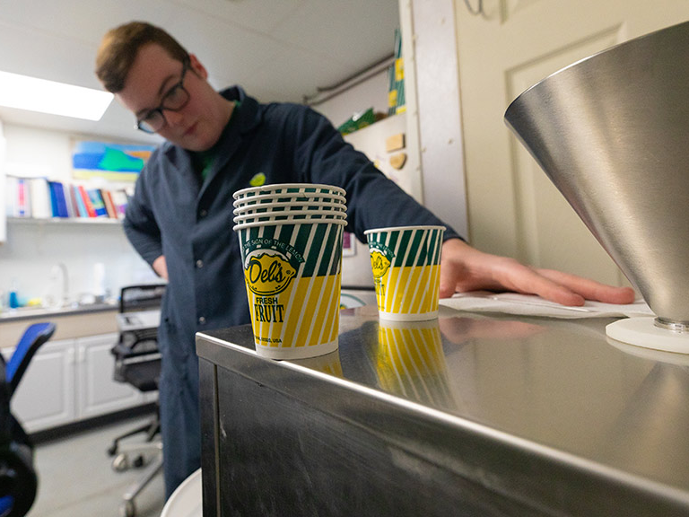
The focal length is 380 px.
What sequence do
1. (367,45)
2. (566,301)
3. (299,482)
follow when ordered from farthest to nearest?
(367,45) > (566,301) > (299,482)

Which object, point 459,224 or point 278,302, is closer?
point 278,302

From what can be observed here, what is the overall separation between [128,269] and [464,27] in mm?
3471

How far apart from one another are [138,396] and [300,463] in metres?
3.18

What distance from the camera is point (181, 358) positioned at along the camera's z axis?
1047 mm

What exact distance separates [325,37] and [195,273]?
178cm

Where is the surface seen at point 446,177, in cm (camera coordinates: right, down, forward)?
(31, -25, 118)

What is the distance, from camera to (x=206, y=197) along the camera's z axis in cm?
104

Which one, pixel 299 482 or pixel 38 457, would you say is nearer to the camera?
pixel 299 482

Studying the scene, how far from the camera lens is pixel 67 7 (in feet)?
5.68

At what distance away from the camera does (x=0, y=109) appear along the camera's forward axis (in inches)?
106

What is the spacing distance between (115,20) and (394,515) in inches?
95.3

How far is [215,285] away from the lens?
0.99m

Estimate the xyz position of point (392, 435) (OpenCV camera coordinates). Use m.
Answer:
(0.03, 0.11, 0.23)

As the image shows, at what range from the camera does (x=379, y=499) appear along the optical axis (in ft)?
0.82

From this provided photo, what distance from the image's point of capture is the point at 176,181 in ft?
3.66

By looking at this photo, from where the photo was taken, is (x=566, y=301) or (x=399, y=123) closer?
(x=566, y=301)

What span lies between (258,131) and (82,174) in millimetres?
3036

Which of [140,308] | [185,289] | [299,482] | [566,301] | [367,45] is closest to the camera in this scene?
[299,482]

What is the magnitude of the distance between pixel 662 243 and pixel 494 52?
94cm

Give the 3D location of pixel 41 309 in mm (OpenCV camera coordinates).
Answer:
(-2366, 395, 2858)

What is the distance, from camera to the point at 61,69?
2214 millimetres

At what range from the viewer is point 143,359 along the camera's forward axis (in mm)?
2136
